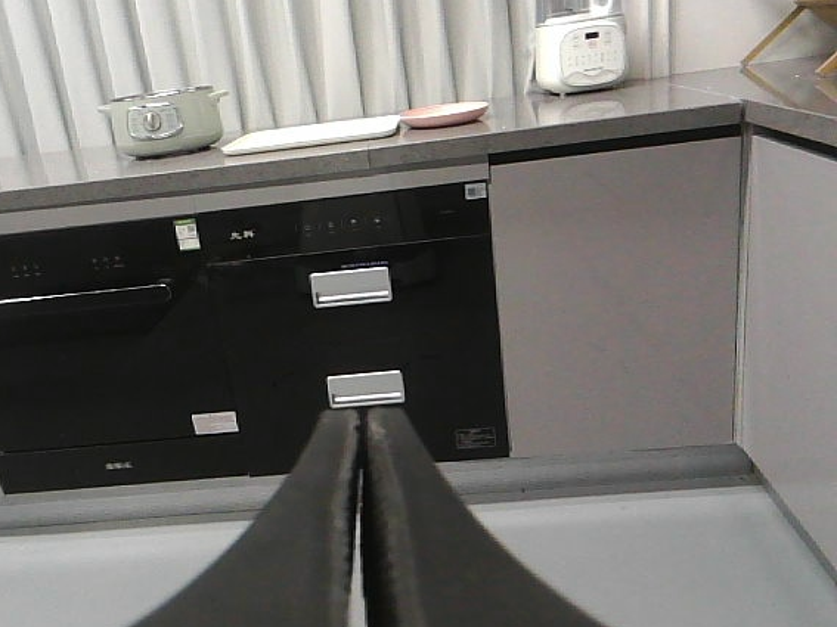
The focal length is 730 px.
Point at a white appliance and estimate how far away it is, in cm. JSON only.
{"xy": [579, 19], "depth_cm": 171.4}
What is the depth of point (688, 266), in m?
1.440
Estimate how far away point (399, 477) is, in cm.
9.4
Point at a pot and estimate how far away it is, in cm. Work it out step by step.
Position in the image: (160, 123)
Opposite edges: (112, 129), (219, 115)
Span in the image = √((219 − 112)² + (129 − 115)²) = 108 px
Physical span ≈ 23.8 cm
Depth = focal length × physical span / span in the image = 730 × 23.8 / 108 = 160.9 cm
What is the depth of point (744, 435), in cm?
154.2
